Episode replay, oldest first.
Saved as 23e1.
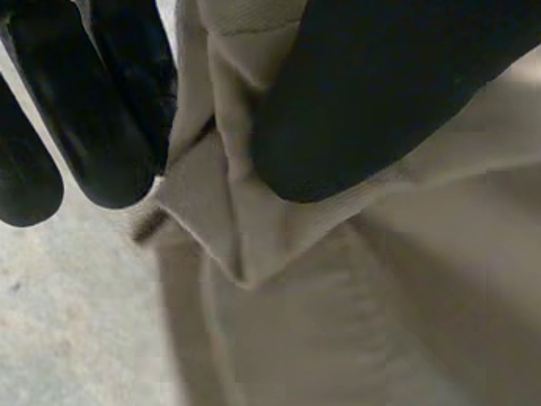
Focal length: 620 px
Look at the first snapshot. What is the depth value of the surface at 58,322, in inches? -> ~25.4 inches
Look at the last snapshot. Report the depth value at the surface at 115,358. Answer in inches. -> ~25.8 inches
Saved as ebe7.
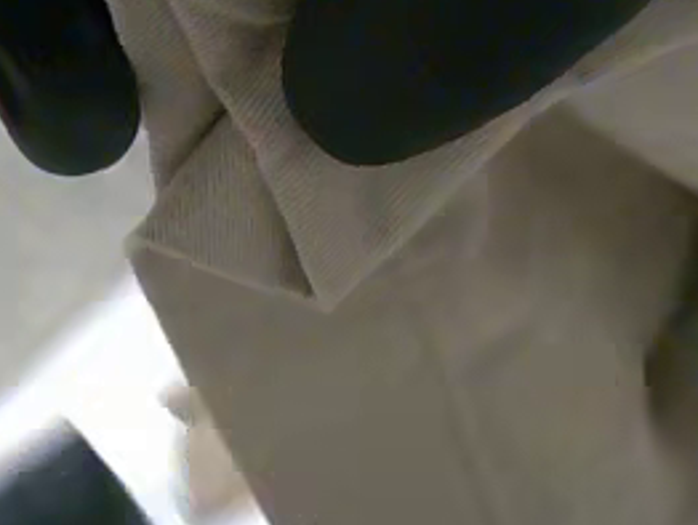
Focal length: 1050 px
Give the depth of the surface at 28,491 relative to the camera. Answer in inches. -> ~14.1 inches
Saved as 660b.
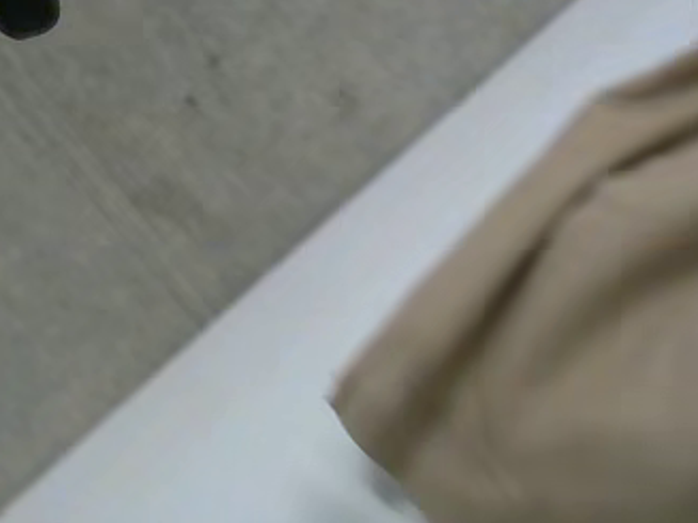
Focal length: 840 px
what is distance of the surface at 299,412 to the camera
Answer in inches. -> ~17.9 inches
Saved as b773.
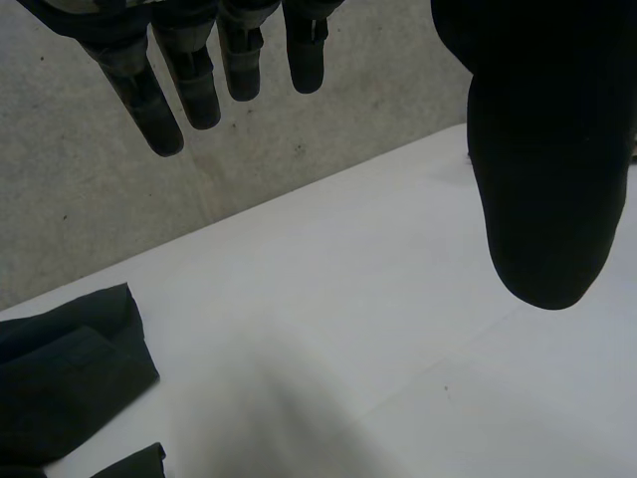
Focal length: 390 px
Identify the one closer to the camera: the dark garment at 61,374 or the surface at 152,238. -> The dark garment at 61,374
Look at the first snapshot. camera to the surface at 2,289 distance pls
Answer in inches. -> ~25.0 inches
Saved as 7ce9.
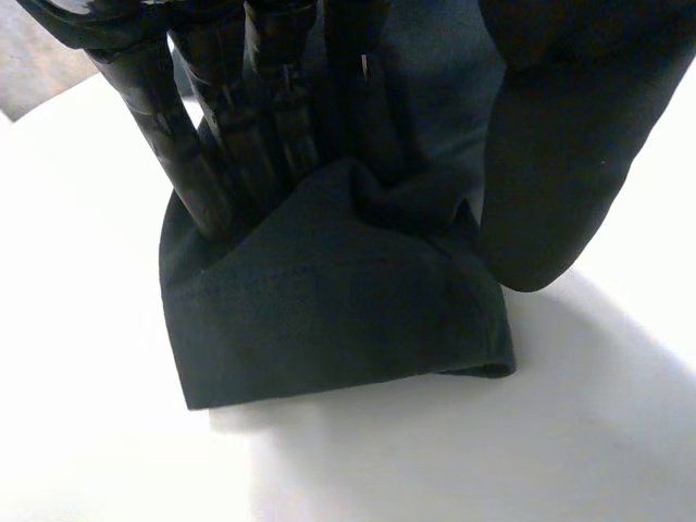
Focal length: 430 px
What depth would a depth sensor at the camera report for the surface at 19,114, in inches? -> ~26.0 inches
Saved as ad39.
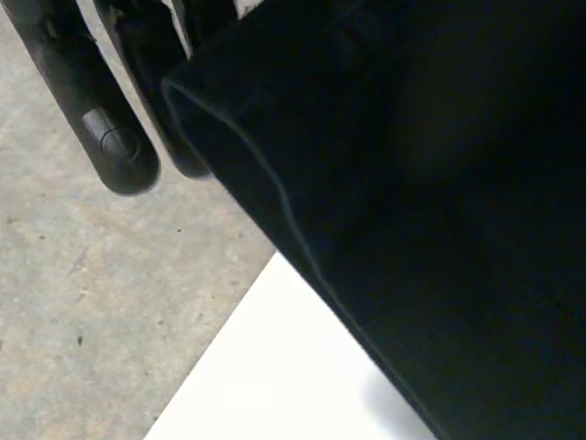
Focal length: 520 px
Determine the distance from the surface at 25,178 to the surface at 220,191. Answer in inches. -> ~6.8 inches
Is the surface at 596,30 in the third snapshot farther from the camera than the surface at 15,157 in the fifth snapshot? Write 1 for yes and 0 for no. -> 1
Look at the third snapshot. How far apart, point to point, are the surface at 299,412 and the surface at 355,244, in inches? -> ~7.9 inches
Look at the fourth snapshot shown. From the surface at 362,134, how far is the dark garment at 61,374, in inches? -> ~27.5 inches
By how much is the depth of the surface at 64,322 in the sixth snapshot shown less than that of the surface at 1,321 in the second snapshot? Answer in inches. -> 6.4 inches
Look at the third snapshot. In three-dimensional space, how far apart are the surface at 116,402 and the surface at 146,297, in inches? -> ~3.3 inches
